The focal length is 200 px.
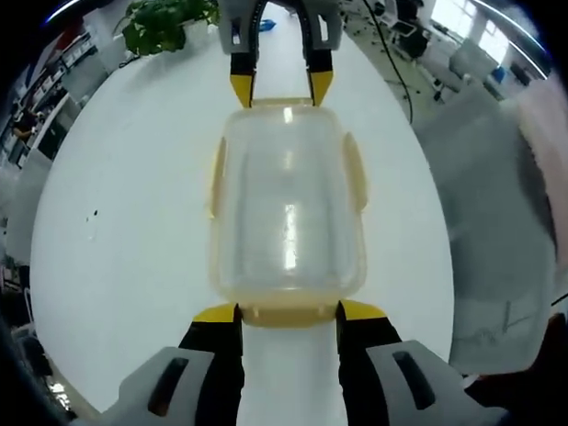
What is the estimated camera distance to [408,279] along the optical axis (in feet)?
0.642

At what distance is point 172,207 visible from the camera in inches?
9.15

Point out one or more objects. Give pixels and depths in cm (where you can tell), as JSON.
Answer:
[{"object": "white table", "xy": [124, 230], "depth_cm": 22.2}, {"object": "potted plant", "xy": [165, 20]}, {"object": "clear plastic food container", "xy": [287, 211]}]

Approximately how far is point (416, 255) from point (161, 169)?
1.265 ft

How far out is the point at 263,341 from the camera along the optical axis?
0.178 metres

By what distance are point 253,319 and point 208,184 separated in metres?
0.188

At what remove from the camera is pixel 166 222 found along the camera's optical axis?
22.5 cm

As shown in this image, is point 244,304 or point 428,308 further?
point 428,308

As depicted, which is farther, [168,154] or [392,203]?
[168,154]

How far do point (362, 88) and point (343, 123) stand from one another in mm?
136

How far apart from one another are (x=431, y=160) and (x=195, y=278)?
1.481ft

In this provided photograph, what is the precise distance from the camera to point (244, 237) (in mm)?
187

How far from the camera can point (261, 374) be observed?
16.3cm

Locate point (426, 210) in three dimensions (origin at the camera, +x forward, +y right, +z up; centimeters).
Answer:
(22.6, 20.5, 0.3)

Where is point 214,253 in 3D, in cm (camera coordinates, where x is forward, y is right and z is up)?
(20.3, -7.7, -4.5)

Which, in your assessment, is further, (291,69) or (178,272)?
(291,69)

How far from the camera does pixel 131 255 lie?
0.210 m

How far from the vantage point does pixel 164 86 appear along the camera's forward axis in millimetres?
350
